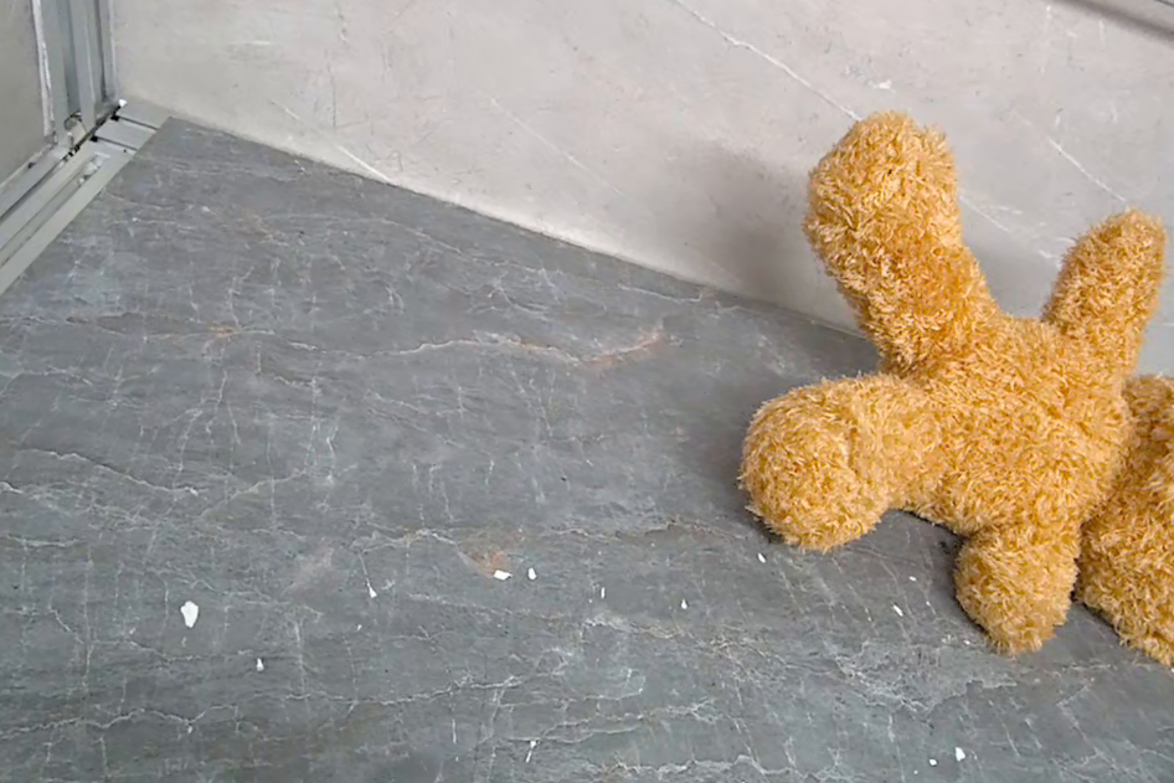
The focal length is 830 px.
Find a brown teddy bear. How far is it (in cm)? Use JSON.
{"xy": [1142, 492], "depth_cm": 40.3}
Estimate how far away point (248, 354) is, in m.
0.418
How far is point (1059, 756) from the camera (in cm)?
37.0
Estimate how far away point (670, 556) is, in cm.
39.4
